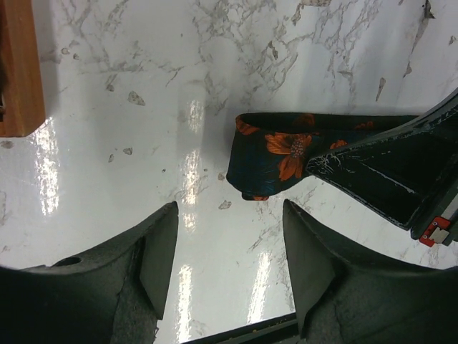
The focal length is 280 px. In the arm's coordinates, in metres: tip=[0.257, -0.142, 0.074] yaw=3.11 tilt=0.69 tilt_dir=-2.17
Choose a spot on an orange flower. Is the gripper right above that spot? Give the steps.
Orange flower: pixel (290, 145)
Going straight down, the gripper lands at: (194, 173)
Error right in the image ≈ 0.053 m
Error up in the image ≈ 0.025 m
Image right, in the arm's axes = (cos(yaw), sin(yaw)) = (cos(3.11), sin(3.11)) = (-1.000, 0.032)
Image up, in the arm's axes = (-sin(yaw), cos(yaw)) = (-0.032, -1.000)
Move = error right * image right + error up * image up = 0.053 * (-1.000, 0.032) + 0.025 * (-0.032, -1.000) = (-0.054, -0.023) m
Target = tip + move = (0.257, -0.142) + (-0.054, -0.023) = (0.203, -0.165) m
Distance to move = sqrt((-0.054)^2 + (-0.023)^2) = 0.059 m
Lined up (within 0.02 m)? 0.059 >= 0.02, so no
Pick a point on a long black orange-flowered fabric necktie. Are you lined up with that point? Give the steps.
Long black orange-flowered fabric necktie: pixel (274, 145)
Going straight down, the gripper lands at: (194, 173)
Error right in the image ≈ 0.040 m
Error up in the image ≈ 0.026 m
Image right, in the arm's axes = (cos(yaw), sin(yaw)) = (cos(3.11), sin(3.11)) = (-1.000, 0.032)
Image up, in the arm's axes = (-sin(yaw), cos(yaw)) = (-0.032, -1.000)
Move = error right * image right + error up * image up = 0.040 * (-1.000, 0.032) + 0.026 * (-0.032, -1.000) = (-0.041, -0.025) m
Target = tip + move = (0.257, -0.142) + (-0.041, -0.025) = (0.216, -0.167) m
Distance to move = sqrt((-0.041)^2 + (-0.025)^2) = 0.048 m
Lined up (within 0.02 m)? 0.048 >= 0.02, so no
